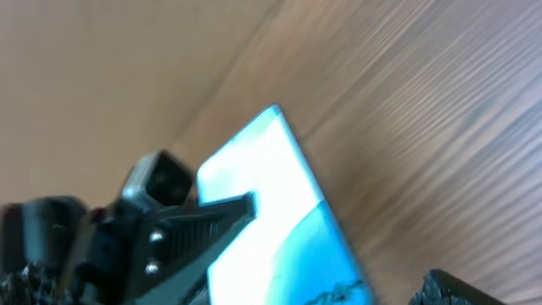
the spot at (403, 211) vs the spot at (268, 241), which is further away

Between the spot at (403, 211) and the spot at (268, 241), the more distant from the lens is the spot at (403, 211).

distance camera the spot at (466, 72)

The range from the camera to the spot at (466, 72) is 298 mm.

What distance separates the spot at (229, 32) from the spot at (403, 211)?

The distance of the spot at (229, 32) from the spot at (403, 211) is about 299 mm.

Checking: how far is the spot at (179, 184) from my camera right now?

The depth at the spot at (179, 184) is 278 mm.

